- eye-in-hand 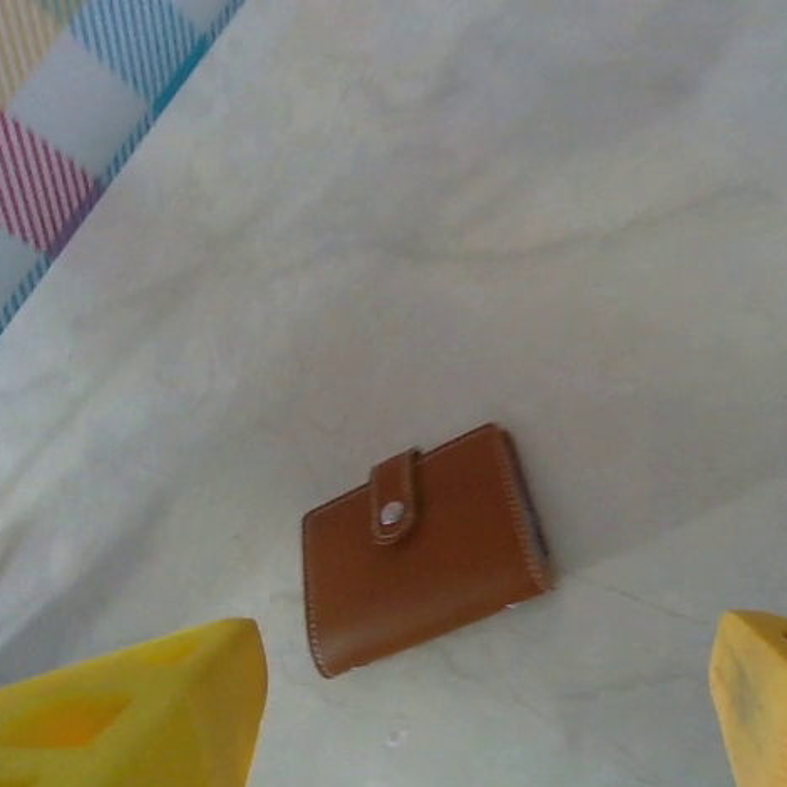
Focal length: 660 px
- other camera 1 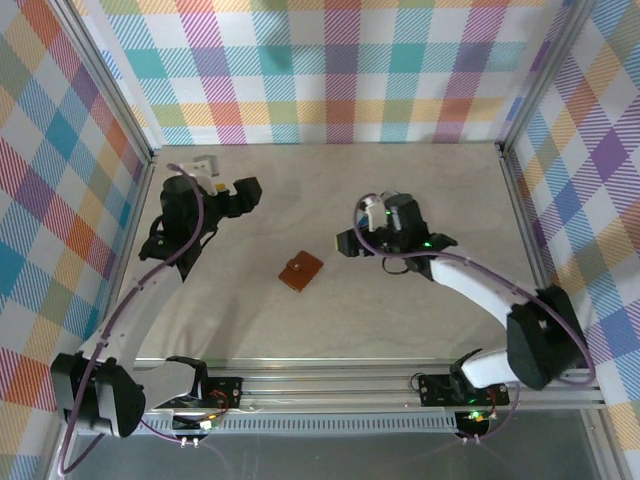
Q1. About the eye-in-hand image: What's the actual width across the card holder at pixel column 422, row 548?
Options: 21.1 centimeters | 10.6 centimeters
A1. 10.6 centimeters

